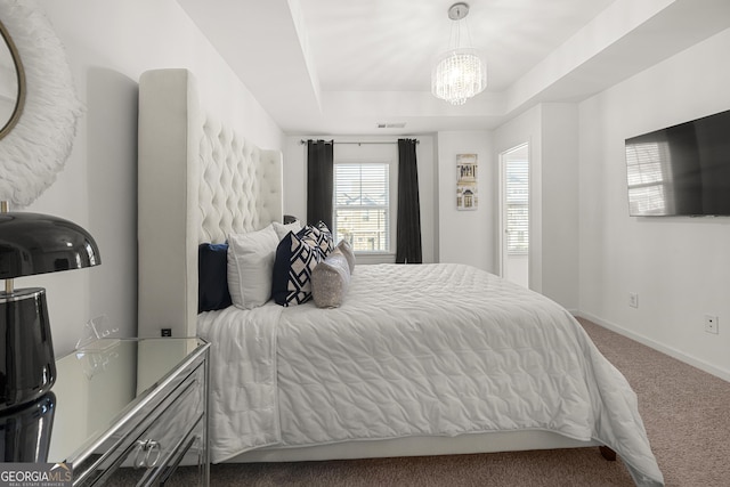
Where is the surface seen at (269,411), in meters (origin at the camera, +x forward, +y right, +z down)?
(1.49, -0.40, 0.70)

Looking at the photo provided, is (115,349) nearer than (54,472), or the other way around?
(54,472)

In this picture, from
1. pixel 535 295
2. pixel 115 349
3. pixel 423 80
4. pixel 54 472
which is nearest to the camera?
pixel 54 472

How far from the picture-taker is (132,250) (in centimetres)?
159

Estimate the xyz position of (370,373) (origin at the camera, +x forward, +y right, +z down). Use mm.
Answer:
(1539, 22, 559)

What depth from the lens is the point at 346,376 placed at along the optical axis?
153 centimetres

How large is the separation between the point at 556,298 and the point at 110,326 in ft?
13.5

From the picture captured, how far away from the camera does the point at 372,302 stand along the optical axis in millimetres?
1842

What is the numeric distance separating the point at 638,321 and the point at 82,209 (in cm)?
412

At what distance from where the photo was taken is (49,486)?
1.91 feet

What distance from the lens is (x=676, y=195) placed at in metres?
2.79

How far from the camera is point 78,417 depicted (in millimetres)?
764

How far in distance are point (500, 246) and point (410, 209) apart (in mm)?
1351

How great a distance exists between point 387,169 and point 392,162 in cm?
13

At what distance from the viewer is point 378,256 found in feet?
17.3

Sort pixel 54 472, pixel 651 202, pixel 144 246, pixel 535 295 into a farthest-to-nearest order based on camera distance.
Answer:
pixel 651 202 → pixel 535 295 → pixel 144 246 → pixel 54 472

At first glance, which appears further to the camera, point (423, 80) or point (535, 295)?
point (423, 80)

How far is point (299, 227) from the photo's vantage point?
3188mm

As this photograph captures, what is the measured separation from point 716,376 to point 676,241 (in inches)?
40.3

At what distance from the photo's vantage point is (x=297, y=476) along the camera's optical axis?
61.8 inches

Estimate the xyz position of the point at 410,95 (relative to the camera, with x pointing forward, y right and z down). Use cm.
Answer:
(438, 55, -181)

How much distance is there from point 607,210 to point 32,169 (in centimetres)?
432

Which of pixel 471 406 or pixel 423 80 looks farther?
pixel 423 80
